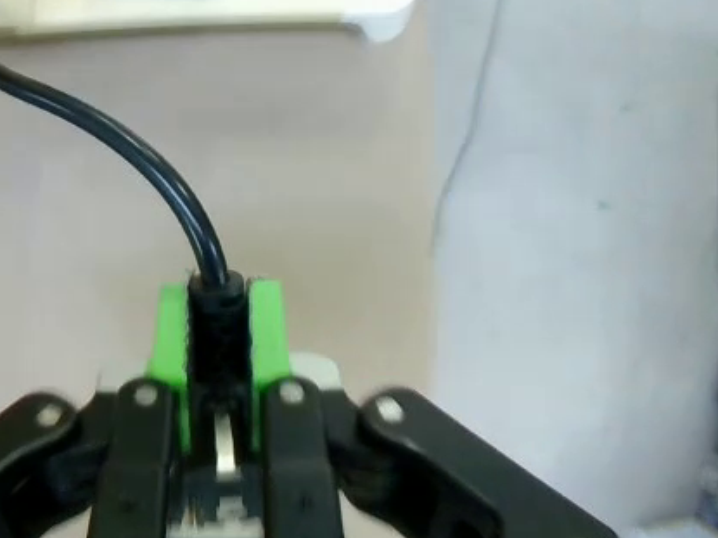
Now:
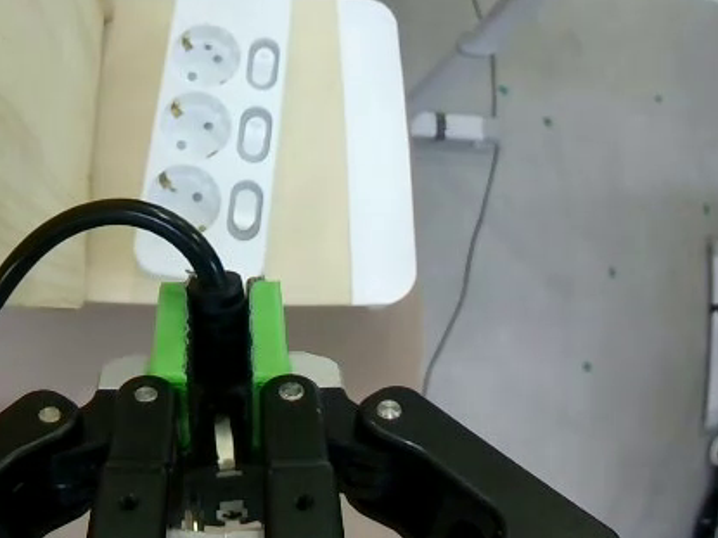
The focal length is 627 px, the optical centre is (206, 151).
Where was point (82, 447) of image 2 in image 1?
on the gripper
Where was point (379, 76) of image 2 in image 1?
out of view
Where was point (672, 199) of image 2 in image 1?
[685, 39]
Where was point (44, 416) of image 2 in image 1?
on the gripper
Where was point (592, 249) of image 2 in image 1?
[605, 83]
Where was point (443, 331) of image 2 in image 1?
[455, 162]
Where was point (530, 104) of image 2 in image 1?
out of view
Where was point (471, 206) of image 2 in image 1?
[478, 33]
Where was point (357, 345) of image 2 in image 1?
[359, 85]
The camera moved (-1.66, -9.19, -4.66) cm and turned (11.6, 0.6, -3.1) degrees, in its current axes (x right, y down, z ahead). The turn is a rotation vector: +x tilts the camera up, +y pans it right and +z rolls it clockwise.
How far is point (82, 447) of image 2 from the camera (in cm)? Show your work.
In image 1: it moves with the camera, so can't triangulate
Estimated depth ≈ 9.6 cm
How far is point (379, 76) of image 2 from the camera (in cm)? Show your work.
In image 1: out of view, so can't triangulate
Estimated depth ≈ 39.3 cm
